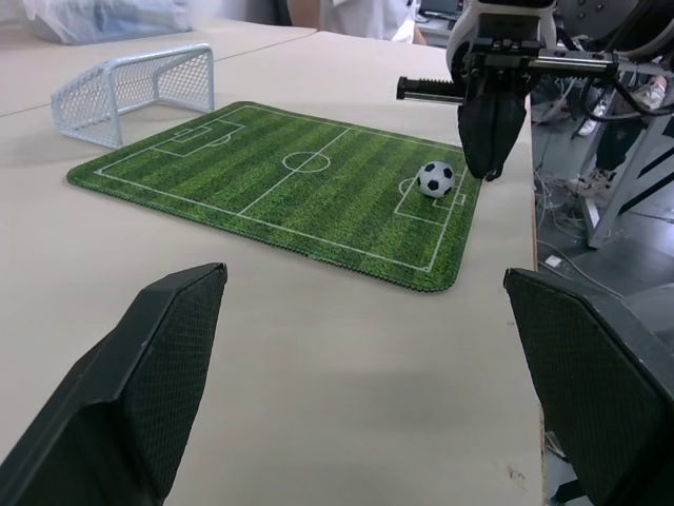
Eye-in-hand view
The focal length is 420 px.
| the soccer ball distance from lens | 9.6 inches |
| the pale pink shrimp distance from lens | no pale pink shrimp in this image |
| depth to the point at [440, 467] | 4.6 inches |
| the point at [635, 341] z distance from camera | 2.5 inches |
